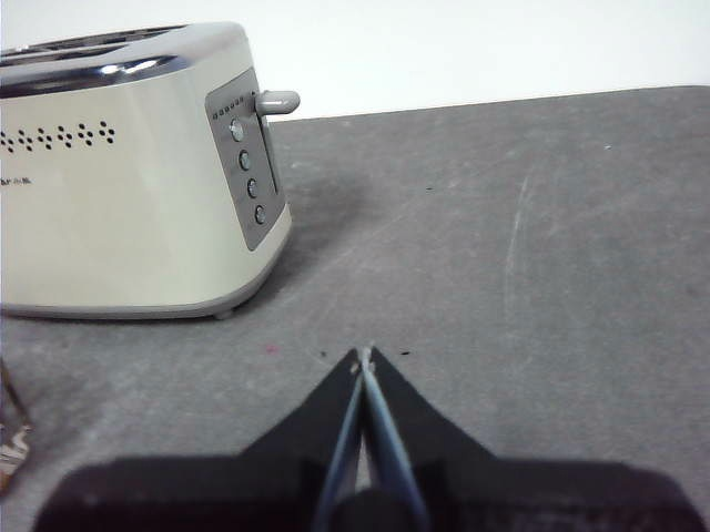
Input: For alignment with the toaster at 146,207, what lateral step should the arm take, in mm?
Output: Left 133 mm.
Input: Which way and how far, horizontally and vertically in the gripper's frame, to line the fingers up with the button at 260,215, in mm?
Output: Left 76 mm and down 27 mm.
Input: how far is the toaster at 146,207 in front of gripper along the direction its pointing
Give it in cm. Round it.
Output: 20 cm.
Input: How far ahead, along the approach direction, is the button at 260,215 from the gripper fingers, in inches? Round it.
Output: 10 in.
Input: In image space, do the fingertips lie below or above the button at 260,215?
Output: Below.
